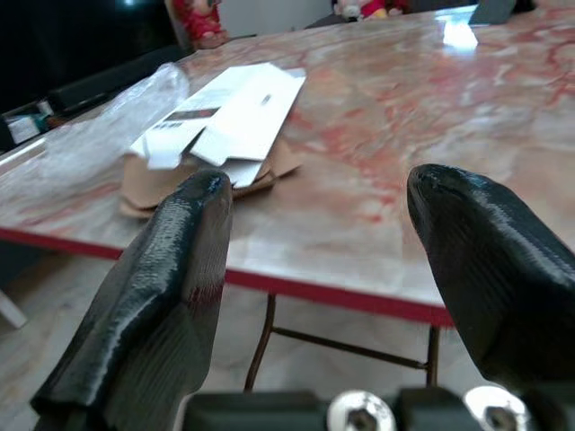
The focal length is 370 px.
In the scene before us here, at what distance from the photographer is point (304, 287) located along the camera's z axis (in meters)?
0.213

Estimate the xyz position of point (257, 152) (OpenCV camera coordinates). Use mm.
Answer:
(-23, -50, 312)

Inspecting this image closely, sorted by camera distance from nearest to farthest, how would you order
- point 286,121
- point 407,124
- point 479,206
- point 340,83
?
point 479,206 < point 407,124 < point 286,121 < point 340,83

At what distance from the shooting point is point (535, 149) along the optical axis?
0.277 m

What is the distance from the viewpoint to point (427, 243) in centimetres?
9.1

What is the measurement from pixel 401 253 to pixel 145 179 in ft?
0.757

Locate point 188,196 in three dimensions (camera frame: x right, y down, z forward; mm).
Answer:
(-19, -3, 73)

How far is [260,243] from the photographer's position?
24.8 centimetres

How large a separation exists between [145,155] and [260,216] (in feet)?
0.361

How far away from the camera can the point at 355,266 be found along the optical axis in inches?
8.41

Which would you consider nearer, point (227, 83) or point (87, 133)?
point (87, 133)

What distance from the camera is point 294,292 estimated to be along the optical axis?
218 millimetres

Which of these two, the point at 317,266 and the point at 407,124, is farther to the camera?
the point at 407,124

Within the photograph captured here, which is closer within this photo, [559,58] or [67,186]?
[67,186]

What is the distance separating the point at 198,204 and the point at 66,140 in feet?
1.223

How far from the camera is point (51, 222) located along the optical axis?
33.4 centimetres

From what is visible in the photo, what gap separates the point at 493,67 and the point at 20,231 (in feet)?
1.778

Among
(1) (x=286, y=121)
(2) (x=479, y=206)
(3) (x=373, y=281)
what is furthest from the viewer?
(1) (x=286, y=121)

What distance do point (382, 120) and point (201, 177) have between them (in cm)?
32.1

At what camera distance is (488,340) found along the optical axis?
0.220ft

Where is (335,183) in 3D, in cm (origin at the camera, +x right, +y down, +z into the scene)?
(4.0, -2.2, 29.2)

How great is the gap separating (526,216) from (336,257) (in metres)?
0.162

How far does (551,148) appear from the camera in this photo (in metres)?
0.275
